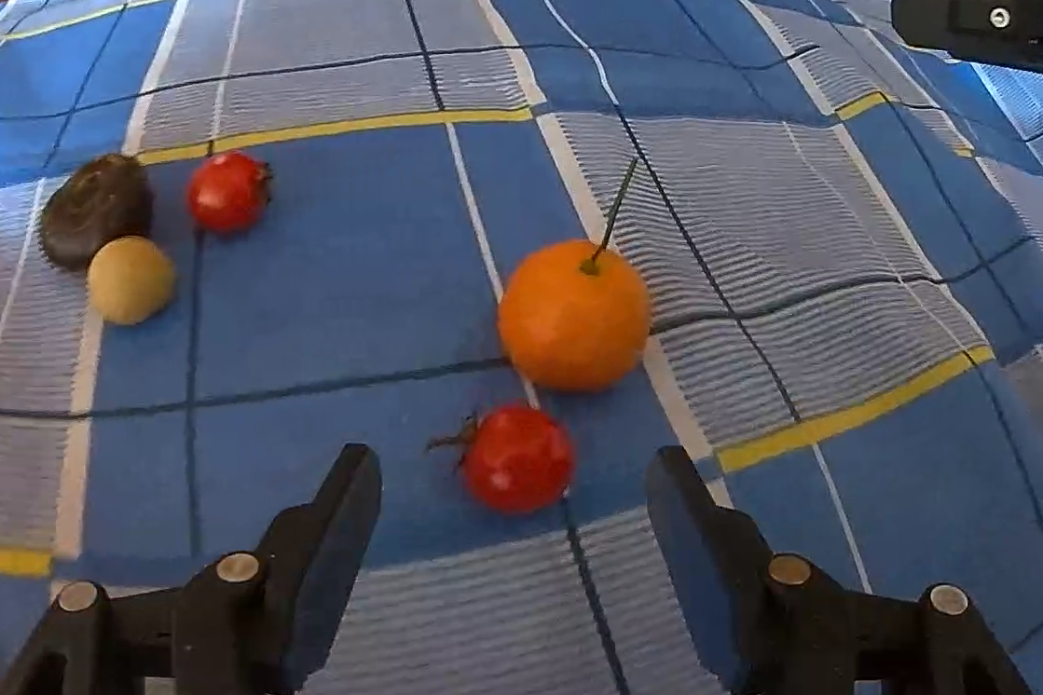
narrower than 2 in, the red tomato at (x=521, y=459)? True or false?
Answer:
true
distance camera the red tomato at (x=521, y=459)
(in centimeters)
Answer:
12.6 cm
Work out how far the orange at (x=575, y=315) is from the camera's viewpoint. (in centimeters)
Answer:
14.0 cm
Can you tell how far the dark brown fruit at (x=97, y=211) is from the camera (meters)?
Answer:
0.146 m
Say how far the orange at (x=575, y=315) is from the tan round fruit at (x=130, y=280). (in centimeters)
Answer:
12.5 cm
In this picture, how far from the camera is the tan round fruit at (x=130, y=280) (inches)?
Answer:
5.4 in
